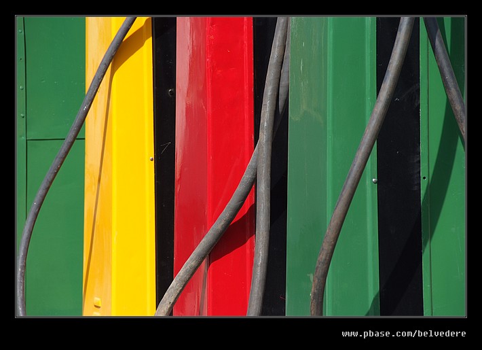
camera to the yellow panel at (120, 176) distance pls
Round it.
Answer: 2.1 m
So how far away from us is the red panel at (214, 160) in this picture? Round it.
Answer: 1.9 m
width check, the yellow panel at (120, 176) vs 0.07 m: is it wider
Write 1 for yes and 0 for no.
Answer: 1
What is the Euclidean distance between the yellow panel at (120, 176) and the curved rubber hose at (359, 164)? Round it.
Answer: 0.7 m
